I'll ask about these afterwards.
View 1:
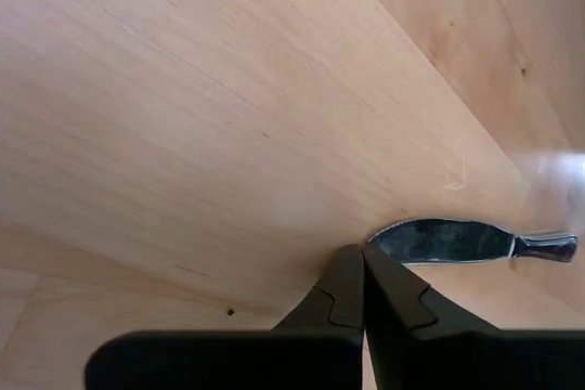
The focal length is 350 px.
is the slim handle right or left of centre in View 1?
Right.
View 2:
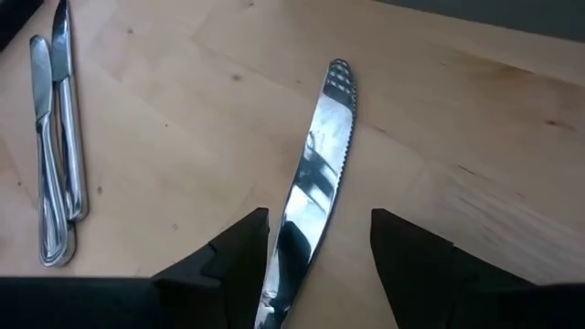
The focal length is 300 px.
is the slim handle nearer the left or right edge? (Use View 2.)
Left.
